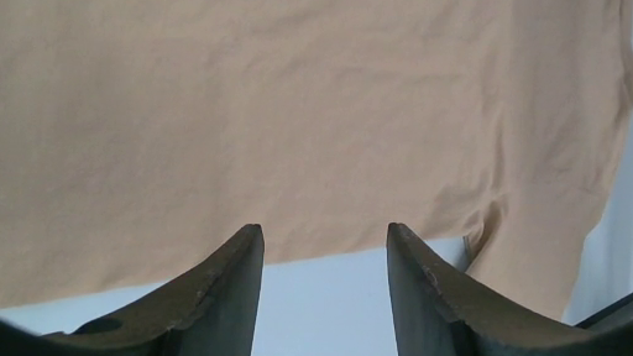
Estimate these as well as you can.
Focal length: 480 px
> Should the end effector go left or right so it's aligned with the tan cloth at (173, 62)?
Left
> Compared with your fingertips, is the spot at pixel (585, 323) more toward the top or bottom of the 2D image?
Bottom
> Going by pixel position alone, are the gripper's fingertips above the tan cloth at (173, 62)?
No
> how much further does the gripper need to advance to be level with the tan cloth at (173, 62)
9.9 centimeters
